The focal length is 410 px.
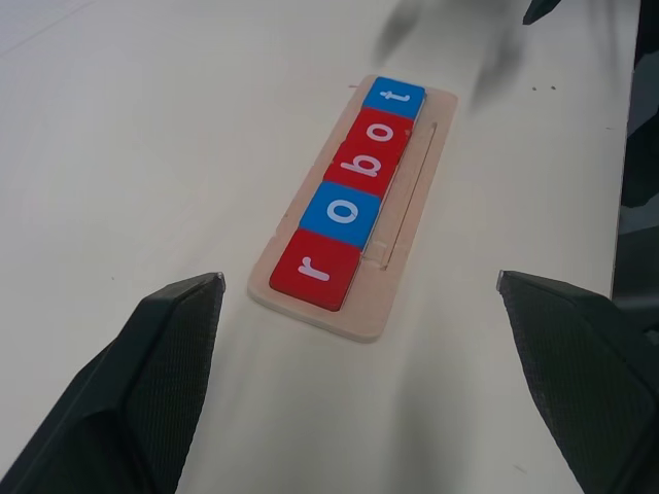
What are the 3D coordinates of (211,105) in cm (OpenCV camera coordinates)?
(-7.0, -8.5, 23.6)

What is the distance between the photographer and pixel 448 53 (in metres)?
0.275

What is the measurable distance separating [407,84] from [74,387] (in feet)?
0.765

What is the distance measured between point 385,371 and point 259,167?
0.119m

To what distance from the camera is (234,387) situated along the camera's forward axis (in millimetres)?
149

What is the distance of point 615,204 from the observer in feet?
0.701

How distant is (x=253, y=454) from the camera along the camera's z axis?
0.137 meters

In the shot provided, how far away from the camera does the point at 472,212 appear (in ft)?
0.651

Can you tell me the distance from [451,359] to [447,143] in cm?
12.4

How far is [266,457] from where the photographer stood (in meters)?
0.137

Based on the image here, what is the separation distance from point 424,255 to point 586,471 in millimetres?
120

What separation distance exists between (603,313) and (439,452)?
92 mm

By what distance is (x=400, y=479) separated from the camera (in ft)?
0.449

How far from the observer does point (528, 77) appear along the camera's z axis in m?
0.266

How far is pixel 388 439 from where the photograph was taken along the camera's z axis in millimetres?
143

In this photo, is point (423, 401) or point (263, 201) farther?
point (263, 201)

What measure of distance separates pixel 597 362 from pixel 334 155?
167mm

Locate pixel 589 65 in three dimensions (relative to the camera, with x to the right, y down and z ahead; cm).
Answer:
(18.2, -13.0, 28.0)

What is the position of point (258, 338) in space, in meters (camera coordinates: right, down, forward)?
(-0.028, 0.035, 0.160)

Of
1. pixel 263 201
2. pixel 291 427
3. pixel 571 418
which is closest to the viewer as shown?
pixel 571 418

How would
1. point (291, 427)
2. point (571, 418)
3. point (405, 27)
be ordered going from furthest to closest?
point (405, 27), point (291, 427), point (571, 418)

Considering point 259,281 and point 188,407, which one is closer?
point 188,407

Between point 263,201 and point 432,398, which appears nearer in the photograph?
point 432,398
